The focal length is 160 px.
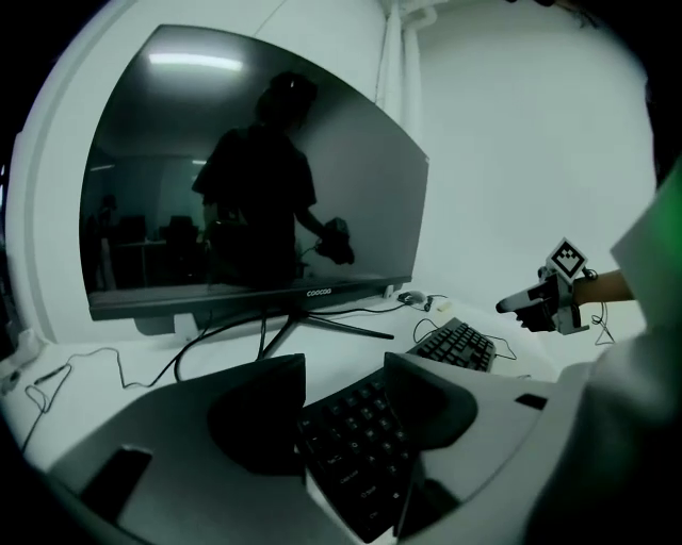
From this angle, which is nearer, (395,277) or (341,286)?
(341,286)

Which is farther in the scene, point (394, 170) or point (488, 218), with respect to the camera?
point (488, 218)

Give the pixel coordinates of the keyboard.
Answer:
(356,457)

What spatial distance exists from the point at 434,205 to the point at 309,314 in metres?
0.848

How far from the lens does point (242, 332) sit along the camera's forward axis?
27.1 cm

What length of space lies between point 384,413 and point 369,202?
1.025ft

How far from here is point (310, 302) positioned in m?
0.393

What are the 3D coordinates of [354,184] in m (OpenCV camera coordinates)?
(0.019, -0.148, 0.247)

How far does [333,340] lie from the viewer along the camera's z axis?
313 mm

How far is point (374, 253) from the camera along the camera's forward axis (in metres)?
0.325

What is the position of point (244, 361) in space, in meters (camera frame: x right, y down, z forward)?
(-0.155, 0.138, 0.213)

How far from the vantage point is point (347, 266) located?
0.948 ft

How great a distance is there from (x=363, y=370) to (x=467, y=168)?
0.994 meters

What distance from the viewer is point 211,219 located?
0.144 m

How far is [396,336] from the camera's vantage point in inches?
13.74

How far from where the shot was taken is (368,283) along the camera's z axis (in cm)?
33.2

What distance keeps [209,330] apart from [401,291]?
0.640 meters

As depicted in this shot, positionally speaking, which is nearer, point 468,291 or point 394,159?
point 394,159
